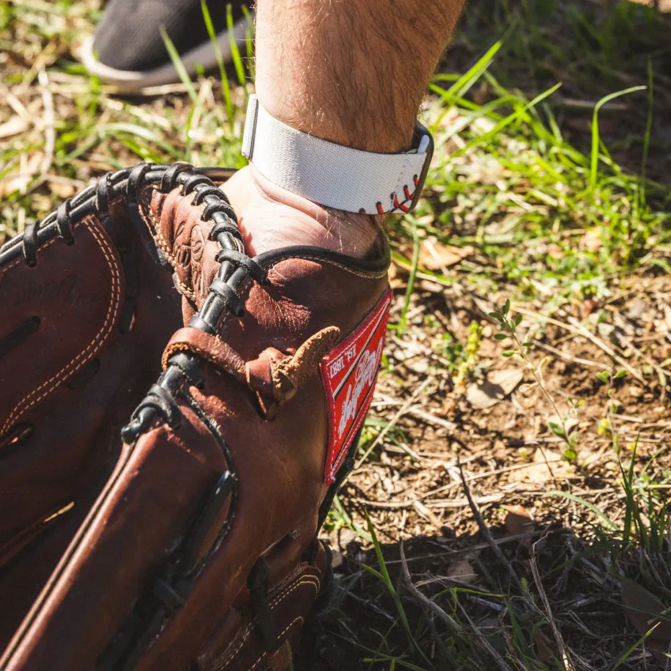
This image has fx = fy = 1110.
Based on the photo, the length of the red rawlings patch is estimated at 0.074 meters.
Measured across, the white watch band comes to 0.024 meters.
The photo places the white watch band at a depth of 0.413 meters.
